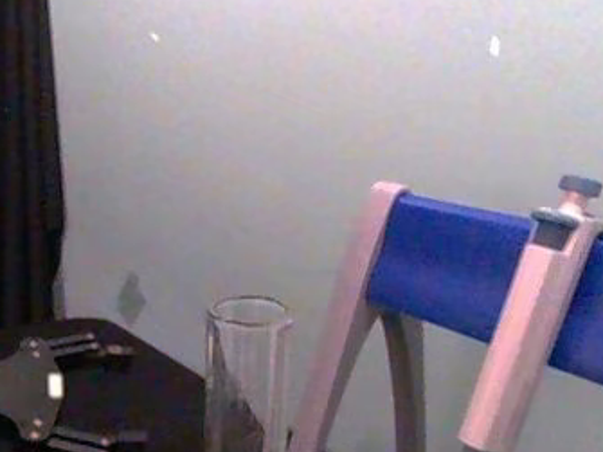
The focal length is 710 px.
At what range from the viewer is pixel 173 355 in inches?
33.36

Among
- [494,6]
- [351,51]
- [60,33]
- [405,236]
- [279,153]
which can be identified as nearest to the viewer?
[405,236]

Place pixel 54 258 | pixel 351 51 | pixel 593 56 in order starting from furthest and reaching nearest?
pixel 54 258 > pixel 351 51 > pixel 593 56

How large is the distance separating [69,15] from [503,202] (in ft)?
2.25

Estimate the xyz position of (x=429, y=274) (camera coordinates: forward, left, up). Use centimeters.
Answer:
(41.8, -7.2, -2.9)

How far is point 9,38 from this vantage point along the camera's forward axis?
3.163ft

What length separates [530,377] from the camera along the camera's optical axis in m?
0.34

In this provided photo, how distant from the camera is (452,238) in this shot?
41.3 centimetres

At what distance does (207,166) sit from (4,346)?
0.34 metres

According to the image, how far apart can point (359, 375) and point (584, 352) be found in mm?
298

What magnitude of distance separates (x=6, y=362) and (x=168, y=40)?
0.47m

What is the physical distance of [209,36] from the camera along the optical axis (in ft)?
2.43

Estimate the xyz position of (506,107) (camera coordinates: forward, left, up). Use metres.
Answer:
(0.510, -0.137, 0.079)

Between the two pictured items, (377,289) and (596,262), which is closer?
(596,262)

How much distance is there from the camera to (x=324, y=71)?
2.062ft

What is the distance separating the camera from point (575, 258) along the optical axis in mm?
341

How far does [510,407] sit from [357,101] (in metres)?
0.33

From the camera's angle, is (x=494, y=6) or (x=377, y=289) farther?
(x=494, y=6)

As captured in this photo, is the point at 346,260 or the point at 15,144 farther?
the point at 15,144

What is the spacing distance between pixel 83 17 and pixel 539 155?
2.158 feet

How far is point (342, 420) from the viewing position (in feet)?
2.11

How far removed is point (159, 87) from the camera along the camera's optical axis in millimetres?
817

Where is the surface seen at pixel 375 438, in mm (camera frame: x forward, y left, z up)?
(616, -64, -185)
